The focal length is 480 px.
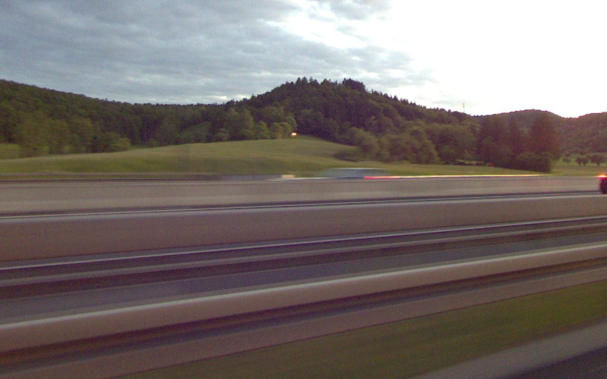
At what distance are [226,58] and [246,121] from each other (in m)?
0.68

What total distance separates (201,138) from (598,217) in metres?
4.35

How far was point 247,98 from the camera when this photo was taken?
518 cm

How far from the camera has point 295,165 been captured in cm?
6923

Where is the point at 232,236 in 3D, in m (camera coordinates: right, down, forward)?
(-0.41, 0.26, 2.80)

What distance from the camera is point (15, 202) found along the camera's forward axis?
15.8 meters

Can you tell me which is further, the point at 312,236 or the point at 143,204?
the point at 143,204

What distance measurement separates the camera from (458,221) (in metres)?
3.66

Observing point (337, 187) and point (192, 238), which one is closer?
point (192, 238)

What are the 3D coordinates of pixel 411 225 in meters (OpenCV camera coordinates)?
(0.78, 0.25, 3.45)

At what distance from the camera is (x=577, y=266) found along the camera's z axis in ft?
13.5

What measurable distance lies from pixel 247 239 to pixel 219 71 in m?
2.85

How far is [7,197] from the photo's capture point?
1571cm

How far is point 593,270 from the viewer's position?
13.8 feet

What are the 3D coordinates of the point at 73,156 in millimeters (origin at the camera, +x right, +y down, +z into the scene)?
(-31308, -4340, 66617)

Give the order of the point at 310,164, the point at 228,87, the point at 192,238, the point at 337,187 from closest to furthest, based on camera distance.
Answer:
the point at 192,238, the point at 228,87, the point at 337,187, the point at 310,164

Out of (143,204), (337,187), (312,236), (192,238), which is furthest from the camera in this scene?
(337,187)

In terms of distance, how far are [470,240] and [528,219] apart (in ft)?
11.2

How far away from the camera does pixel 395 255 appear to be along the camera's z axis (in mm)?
6683

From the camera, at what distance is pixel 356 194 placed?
2188 centimetres

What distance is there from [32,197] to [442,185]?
18096 millimetres

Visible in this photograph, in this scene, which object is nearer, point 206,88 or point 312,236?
point 312,236

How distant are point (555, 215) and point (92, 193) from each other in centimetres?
1581
